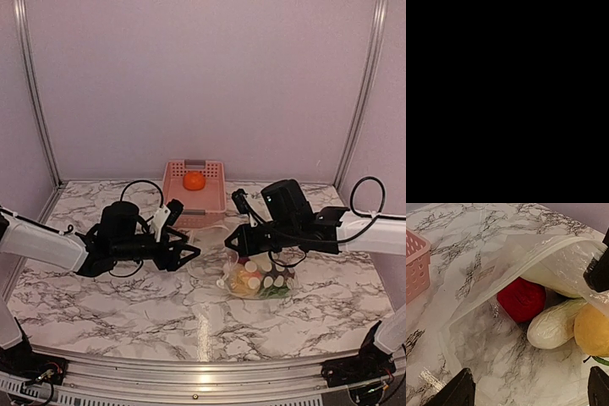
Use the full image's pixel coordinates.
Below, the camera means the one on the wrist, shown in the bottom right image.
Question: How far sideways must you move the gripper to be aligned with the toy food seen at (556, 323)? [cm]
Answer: 3.3 right

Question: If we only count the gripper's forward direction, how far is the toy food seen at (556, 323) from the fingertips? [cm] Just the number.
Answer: 12.4

